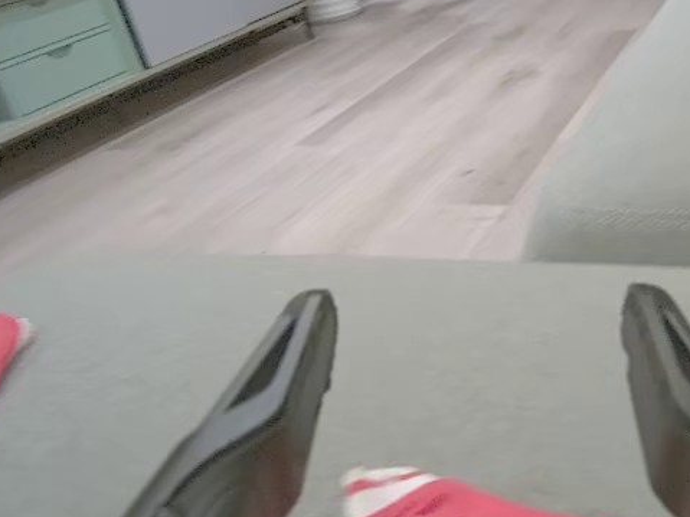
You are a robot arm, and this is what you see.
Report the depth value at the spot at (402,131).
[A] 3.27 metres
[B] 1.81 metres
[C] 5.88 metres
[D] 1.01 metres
B
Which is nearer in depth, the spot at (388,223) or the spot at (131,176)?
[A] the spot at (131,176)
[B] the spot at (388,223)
B
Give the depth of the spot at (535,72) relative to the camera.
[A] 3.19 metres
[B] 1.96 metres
B
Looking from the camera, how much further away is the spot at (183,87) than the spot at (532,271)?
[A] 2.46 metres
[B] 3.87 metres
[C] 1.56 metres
A
